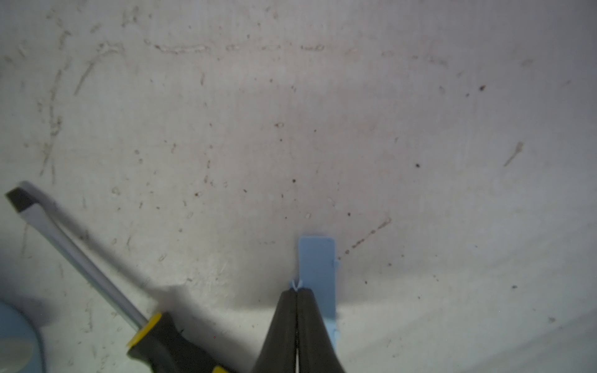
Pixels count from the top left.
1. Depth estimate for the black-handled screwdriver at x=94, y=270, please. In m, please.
0.095
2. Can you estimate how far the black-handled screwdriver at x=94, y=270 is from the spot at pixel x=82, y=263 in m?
0.006
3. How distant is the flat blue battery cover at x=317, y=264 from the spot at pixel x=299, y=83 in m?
0.075
